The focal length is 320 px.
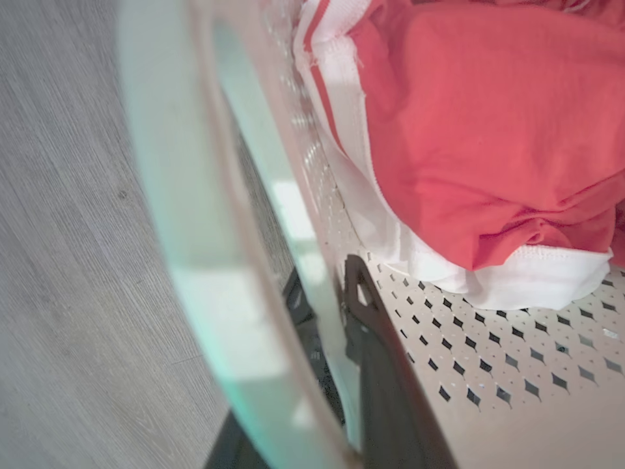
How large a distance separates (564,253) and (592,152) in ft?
0.17

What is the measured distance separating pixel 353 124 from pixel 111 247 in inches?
15.28

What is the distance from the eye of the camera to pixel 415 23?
0.356 feet

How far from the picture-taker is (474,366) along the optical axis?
0.15 metres

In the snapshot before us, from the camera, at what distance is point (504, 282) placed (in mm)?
156

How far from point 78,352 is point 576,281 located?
0.56 metres

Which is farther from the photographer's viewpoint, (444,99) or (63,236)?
(63,236)

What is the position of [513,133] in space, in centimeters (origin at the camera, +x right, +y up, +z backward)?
(8.0, 4.1, -11.9)

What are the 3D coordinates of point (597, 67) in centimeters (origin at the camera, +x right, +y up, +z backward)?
(10.7, 6.3, -10.6)

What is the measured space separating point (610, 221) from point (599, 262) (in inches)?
0.85

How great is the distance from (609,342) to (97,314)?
51.9 cm

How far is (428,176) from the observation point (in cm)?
12.7

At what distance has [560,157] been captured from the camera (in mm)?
121

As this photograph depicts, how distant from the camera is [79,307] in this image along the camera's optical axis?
432 mm

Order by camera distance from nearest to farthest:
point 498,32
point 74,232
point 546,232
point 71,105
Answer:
1. point 498,32
2. point 546,232
3. point 71,105
4. point 74,232

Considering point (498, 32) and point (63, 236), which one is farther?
point (63, 236)

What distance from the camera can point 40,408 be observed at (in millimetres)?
492

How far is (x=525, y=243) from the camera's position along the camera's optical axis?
146mm

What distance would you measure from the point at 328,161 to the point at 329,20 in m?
0.05

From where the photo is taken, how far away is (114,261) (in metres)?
0.41

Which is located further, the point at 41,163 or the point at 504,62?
the point at 41,163

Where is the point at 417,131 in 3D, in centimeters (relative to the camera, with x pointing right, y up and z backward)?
(4.0, 3.9, -11.7)

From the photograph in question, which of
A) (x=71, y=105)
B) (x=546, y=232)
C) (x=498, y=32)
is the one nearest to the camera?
(x=498, y=32)
